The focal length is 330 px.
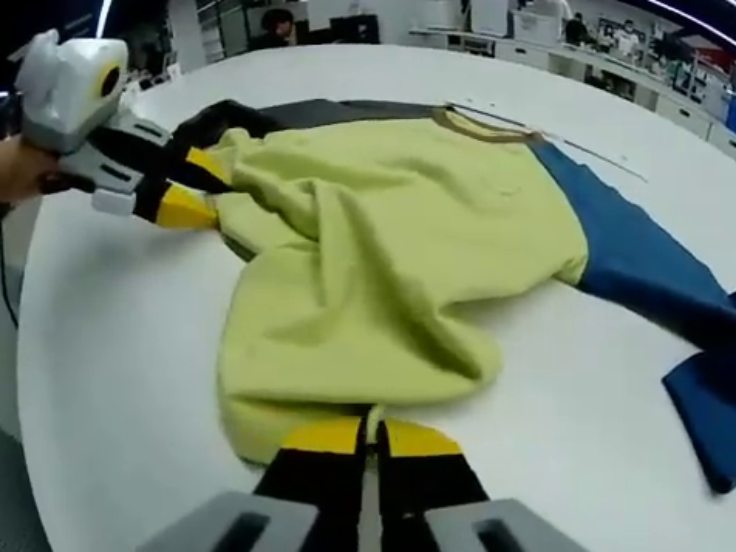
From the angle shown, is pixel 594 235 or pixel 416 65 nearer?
pixel 594 235

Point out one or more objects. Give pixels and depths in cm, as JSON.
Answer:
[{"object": "tan collar", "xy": [486, 124], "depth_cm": 33.5}, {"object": "white table", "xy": [130, 336], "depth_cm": 15.1}]

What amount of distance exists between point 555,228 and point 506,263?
0.219ft

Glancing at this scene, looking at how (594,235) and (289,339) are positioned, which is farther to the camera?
(594,235)

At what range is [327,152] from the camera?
261mm

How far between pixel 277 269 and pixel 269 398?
73 mm

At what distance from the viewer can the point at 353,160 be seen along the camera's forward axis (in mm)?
254

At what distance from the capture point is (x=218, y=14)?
3.931 metres

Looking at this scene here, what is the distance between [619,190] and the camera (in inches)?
9.44

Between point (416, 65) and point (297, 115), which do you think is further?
point (416, 65)

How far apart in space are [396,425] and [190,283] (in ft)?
0.489

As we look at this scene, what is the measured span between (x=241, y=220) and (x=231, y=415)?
5.23 inches

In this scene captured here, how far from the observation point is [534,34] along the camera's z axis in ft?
4.843

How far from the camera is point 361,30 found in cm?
203.0

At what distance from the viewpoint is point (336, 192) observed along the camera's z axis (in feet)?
0.627

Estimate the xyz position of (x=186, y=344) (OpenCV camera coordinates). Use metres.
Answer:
(-0.095, 0.036, 0.149)

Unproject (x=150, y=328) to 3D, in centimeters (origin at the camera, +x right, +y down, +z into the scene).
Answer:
(-12.5, 3.1, 15.6)

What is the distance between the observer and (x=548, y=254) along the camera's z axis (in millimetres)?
169
